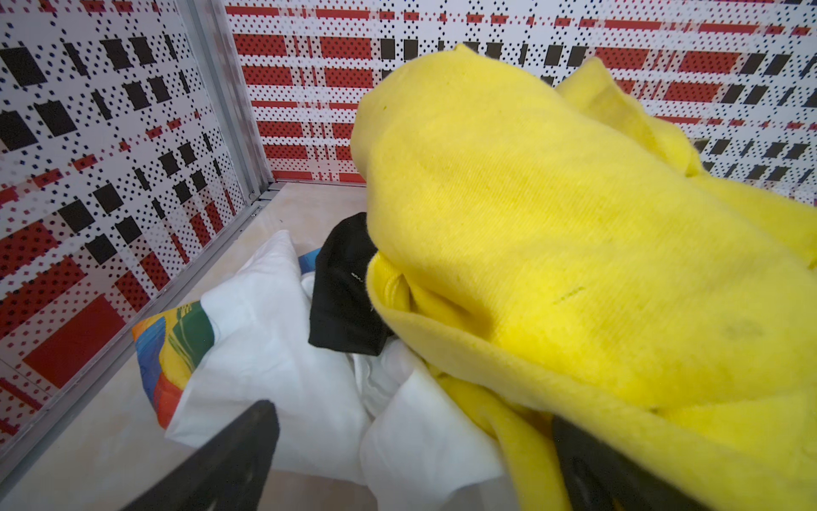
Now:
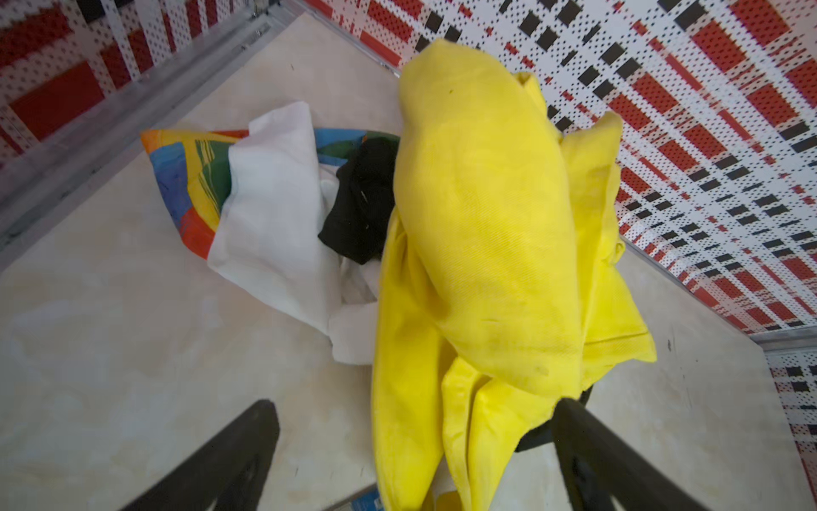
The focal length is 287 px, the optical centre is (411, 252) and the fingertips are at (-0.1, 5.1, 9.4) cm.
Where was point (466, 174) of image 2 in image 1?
[430, 150]
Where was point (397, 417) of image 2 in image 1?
out of view
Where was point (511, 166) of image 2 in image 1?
[478, 111]
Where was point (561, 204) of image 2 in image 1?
[568, 112]
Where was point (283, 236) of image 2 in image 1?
[273, 364]
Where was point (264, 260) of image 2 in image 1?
[249, 402]
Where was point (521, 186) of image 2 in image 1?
[503, 118]
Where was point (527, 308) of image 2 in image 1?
[621, 243]
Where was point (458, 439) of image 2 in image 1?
out of view
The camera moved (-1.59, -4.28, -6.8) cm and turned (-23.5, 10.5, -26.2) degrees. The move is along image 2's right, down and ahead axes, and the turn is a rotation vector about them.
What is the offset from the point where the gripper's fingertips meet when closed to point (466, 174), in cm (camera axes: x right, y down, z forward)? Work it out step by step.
In image 1: (430, 150)
Lens distortion: small
With the camera's turn undone = (430, 150) rotated by (23.5, -10.5, 26.2) degrees = (462, 5)
Parallax in y = 5 - 174 = -169 px
Pixels from centre = 5 - 252 = -247 px
Depth = (focal length * move down - pixels from centre * move ahead) / parallax = (287 * (-4.28) - (-247) * (-6.8)) / (-169) = (-1228.36 - 1679.6) / (-169) = -2907.96 / (-169) = 17.2 cm
Right of the camera ~ 3.3 cm
Down from the camera ~ -4.4 cm
Offset = (right, down, depth) - fingertips = (3.3, -4.4, 17.2) - (-0.1, 5.1, 9.4) = (3.4, -9.5, 7.8) cm
Between the fingers? no
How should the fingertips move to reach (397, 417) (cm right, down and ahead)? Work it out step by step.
In image 1: out of view, so can't triangulate
Estimated depth ~ 17.0 cm
Right of the camera ~ -0.8 cm
Down from the camera ~ 9.1 cm
Offset = (right, down, depth) - fingertips = (-0.8, 9.1, 17.0) - (-0.1, 5.1, 9.4) = (-0.7, 4.0, 7.6) cm
Between the fingers? no
